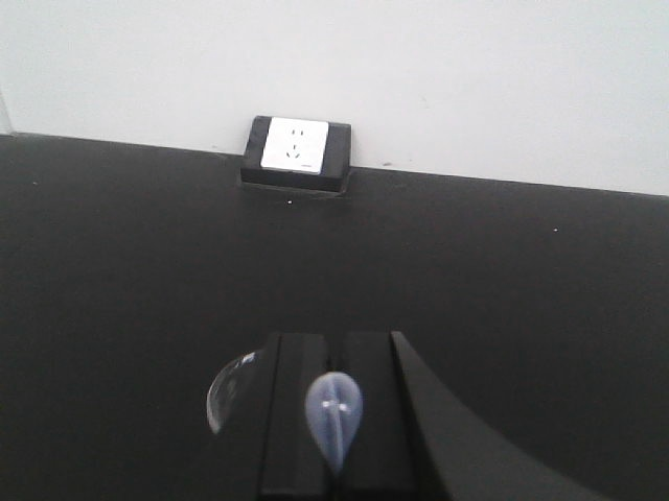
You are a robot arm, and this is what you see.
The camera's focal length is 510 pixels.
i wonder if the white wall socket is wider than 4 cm Yes
